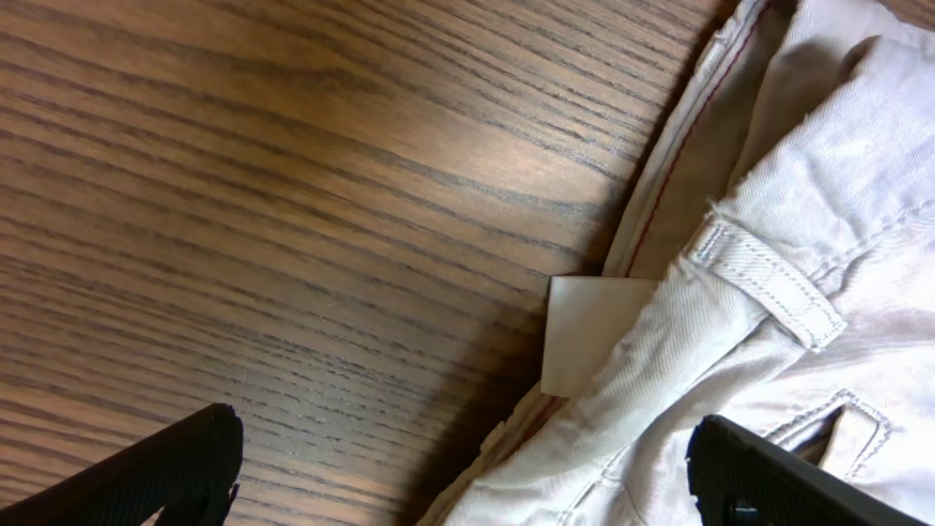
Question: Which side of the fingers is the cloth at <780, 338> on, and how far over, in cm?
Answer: 8.5 to the right

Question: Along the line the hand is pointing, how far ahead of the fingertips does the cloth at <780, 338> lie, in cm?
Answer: 3.6

